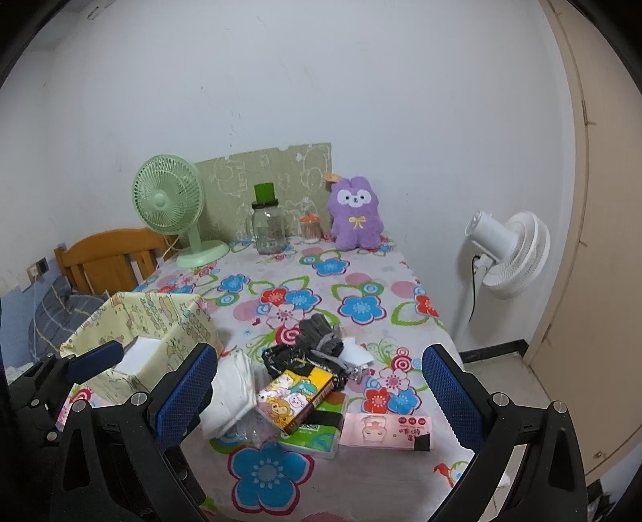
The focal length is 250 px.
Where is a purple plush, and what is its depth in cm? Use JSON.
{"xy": [353, 203], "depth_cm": 61.7}
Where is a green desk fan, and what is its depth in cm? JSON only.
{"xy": [168, 194], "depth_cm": 49.1}
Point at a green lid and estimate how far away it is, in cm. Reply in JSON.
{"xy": [264, 191], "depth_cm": 58.8}
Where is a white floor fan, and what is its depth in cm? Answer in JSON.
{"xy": [516, 247], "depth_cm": 53.3}
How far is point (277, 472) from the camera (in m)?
0.177
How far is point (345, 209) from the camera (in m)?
0.619
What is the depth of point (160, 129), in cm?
59.9
